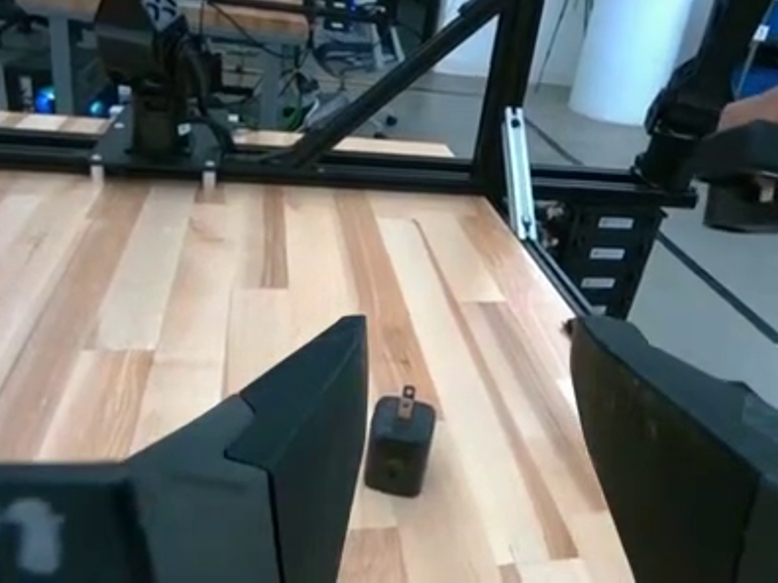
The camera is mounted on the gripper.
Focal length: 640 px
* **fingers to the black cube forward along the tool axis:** 6.6 inches
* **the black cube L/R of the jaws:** Left
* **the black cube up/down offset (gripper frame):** 6.0 inches down
